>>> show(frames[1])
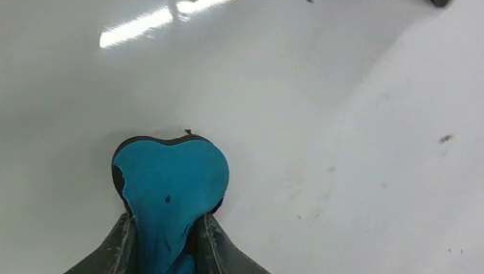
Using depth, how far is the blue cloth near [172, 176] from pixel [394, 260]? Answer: 12.9 cm
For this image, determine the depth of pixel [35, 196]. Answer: 13.5 cm
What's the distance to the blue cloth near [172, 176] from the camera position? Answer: 13.2 cm
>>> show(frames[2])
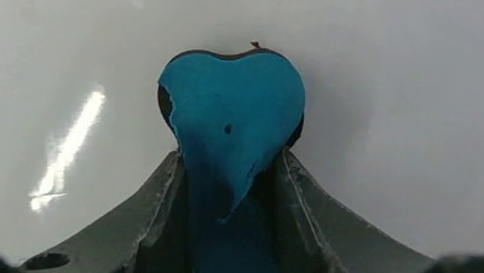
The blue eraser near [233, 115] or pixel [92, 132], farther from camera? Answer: Pixel [92, 132]
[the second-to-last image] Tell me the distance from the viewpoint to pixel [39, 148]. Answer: 13.2 cm
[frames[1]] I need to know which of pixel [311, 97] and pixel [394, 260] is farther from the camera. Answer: Pixel [394, 260]
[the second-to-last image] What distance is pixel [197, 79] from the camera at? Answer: 14.6 cm
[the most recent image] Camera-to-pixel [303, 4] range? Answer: 14.9 cm
